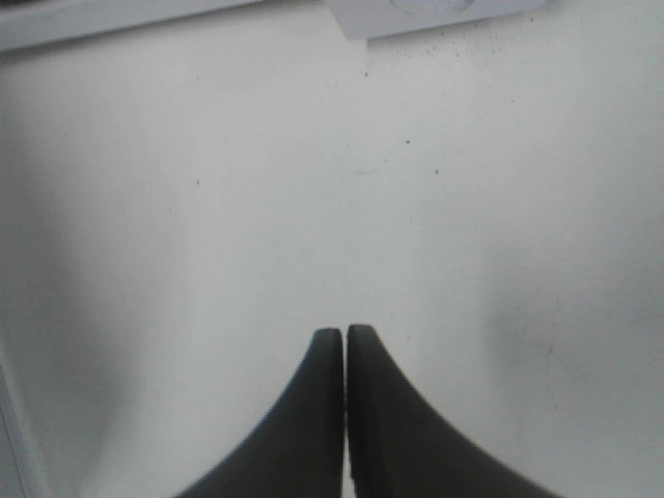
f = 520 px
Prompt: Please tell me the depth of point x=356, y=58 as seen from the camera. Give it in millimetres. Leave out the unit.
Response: 269

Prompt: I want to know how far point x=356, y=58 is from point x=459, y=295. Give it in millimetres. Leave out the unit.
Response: 131

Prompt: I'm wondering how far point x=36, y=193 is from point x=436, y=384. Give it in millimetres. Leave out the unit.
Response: 252

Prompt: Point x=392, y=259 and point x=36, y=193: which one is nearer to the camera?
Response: point x=392, y=259

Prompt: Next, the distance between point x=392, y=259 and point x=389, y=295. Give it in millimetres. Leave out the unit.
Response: 16

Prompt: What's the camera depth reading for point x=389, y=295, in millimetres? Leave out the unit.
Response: 238

